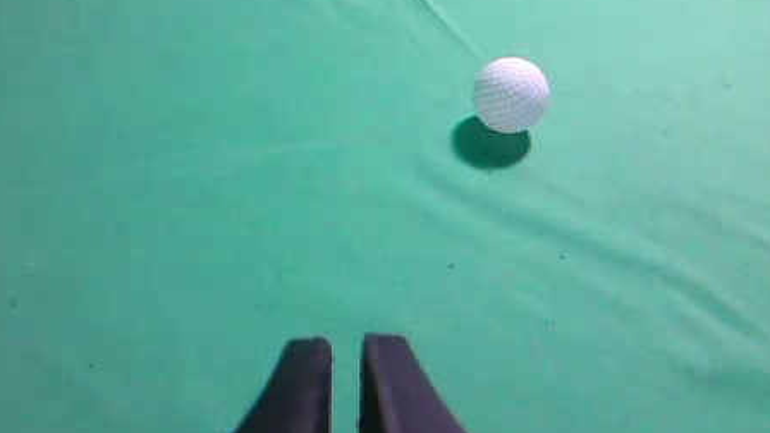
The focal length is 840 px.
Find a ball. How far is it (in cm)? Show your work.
Position in the image: (511, 88)
Edge pixels: (512, 57), (512, 133)
Apparent size = 133 - 57 = 76 px
Actual size: about 3.9 cm
Depth = focal length * actual size / apparent size = 840 * 3.9 / 76 = 43.1 cm
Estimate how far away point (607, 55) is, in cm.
53.4
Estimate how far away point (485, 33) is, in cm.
54.3
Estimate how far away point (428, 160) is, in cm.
43.2
